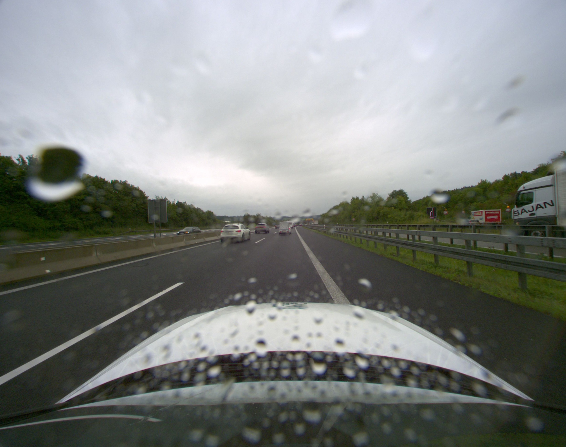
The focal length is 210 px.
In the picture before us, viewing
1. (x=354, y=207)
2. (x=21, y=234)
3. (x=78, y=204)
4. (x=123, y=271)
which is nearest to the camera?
(x=123, y=271)

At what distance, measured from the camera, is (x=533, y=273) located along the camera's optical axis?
405 centimetres

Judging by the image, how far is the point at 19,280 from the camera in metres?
6.00

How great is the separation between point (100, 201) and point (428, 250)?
185 feet

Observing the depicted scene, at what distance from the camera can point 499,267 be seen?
4712mm

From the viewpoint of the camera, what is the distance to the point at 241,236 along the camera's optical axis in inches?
696

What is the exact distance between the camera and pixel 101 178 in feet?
151

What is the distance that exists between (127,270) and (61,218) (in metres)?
41.5

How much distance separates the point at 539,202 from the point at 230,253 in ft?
55.9

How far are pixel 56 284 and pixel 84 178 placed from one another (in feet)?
174

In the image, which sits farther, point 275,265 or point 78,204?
point 78,204

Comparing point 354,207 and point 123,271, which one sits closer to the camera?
point 123,271

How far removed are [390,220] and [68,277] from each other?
4899 cm

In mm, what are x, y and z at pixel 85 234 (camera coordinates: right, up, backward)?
(-34752, -2023, -36458)

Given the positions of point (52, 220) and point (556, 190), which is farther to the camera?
point (52, 220)

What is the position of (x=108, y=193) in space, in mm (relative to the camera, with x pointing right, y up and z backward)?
(-38416, 6182, -45534)

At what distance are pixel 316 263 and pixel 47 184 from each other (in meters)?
46.7

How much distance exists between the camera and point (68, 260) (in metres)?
7.51

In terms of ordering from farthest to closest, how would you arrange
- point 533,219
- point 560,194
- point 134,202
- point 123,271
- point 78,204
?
point 134,202, point 78,204, point 533,219, point 560,194, point 123,271

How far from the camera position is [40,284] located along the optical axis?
5730 millimetres

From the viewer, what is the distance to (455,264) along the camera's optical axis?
26.7 feet

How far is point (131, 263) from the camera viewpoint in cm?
857

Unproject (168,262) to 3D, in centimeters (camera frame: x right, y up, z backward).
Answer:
(-493, -165, -884)
